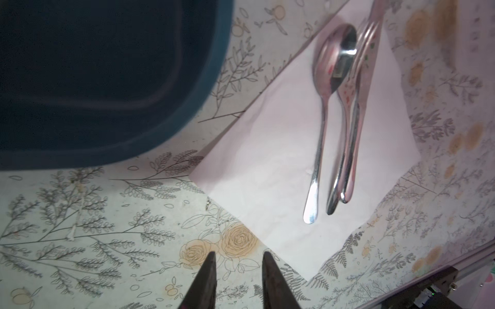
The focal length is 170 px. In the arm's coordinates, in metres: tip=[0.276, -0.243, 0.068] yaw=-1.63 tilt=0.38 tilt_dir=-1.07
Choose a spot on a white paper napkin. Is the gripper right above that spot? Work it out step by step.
White paper napkin: at (253, 174)
Spot straight below the gripper: (216, 206)
Gap right in the picture ≈ 0.033 m
Gap up in the picture ≈ 0.026 m
Picture right, in the arm's axes = (cos(yaw), sin(yaw)) = (cos(-1.63), sin(-1.63)) = (-0.059, -0.998)
Picture up, in the arm's axes = (-sin(yaw), cos(yaw)) = (0.998, -0.059)
Move = gap right × picture right + gap up × picture up = 0.033 × (-0.059, -0.998) + 0.026 × (0.998, -0.059) = (0.024, -0.034) m
Goal = tip + move = (0.276, -0.243) + (0.024, -0.034) = (0.300, -0.277) m
Distance to move = √(0.024² + (-0.034)²) = 0.042 m
Lined up (within 0.02 m)? 0.042 ≥ 0.02, so no
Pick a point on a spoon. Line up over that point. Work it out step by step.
Spoon: at (337, 52)
Spot straight below the gripper: (216, 206)
Gap right in the picture ≈ 0.090 m
Gap up in the picture ≈ 0.114 m
Picture right, in the arm's axes = (cos(yaw), sin(yaw)) = (cos(-1.63), sin(-1.63)) = (-0.059, -0.998)
Picture up, in the arm's axes = (-sin(yaw), cos(yaw)) = (0.998, -0.059)
Move = gap right × picture right + gap up × picture up = 0.090 × (-0.059, -0.998) + 0.114 × (0.998, -0.059) = (0.108, -0.097) m
Goal = tip + move = (0.276, -0.243) + (0.108, -0.097) = (0.384, -0.340) m
Distance to move = √(0.108² + (-0.097)²) = 0.145 m
Lined up already (within 0.02 m)? 0.145 ≥ 0.02, so no
